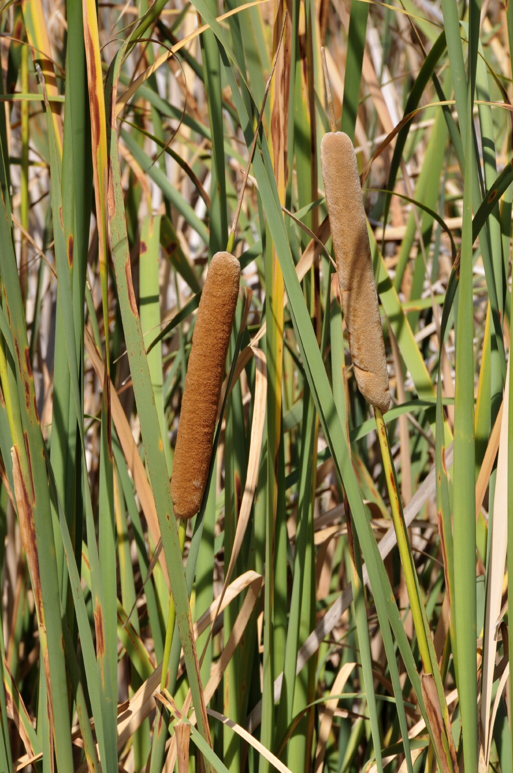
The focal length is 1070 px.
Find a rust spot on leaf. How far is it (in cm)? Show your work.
Position in the image: (131, 287)
Edge pixels: (126, 258), (135, 316)
Apparent size = sqrt((135 - 126)**2 + (316 - 258)**2) = 59 px
Physical size ~ 3.8 cm
Depth = focal length * physical size / apparent size = 1070 * 3.8 / 59 = 68.9 cm
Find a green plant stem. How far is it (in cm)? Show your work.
Position in the image: (402, 543)
Edge pixels: (376, 408), (427, 672)
Apparent size = sqrt((427 - 376)**2 + (672 - 408)**2) = 269 px
Physical size ~ 17.7 cm
Depth = focal length * physical size / apparent size = 1070 * 17.7 / 269 = 70.4 cm
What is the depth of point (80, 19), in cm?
70.8
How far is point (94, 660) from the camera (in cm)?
71.6
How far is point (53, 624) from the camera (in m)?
0.72
